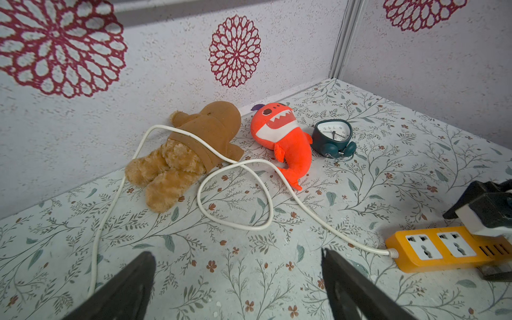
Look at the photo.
In the camera image, which way should you not move to go from the brown plush toy at (194,150) toward the orange shark toy at (288,142), left or right? Left.
In a mirror-image copy of this picture, where would the orange shark toy at (288,142) be relative to the brown plush toy at (194,150): left or right? Left.
